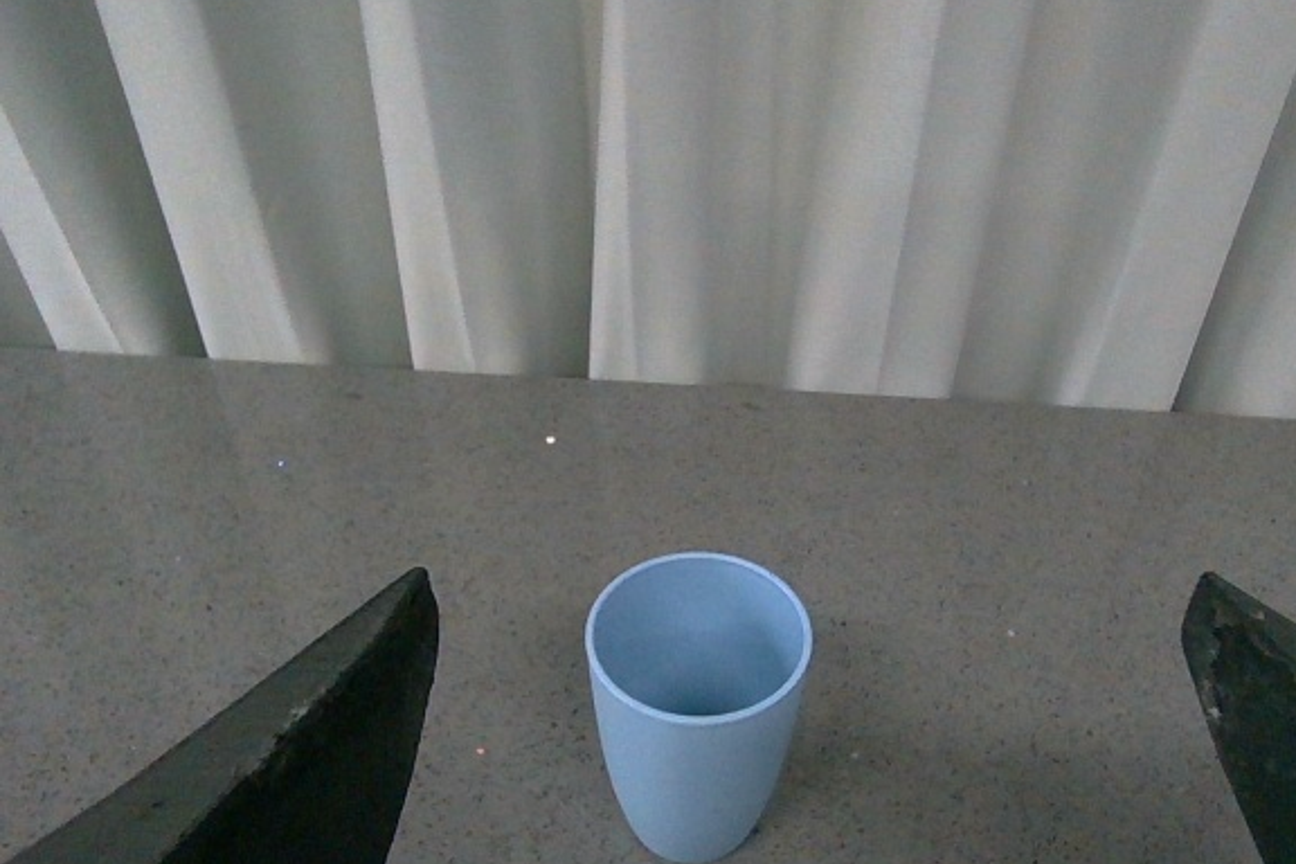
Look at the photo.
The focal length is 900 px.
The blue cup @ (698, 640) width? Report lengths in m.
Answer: 0.071
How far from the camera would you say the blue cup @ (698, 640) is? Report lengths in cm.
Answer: 36.9
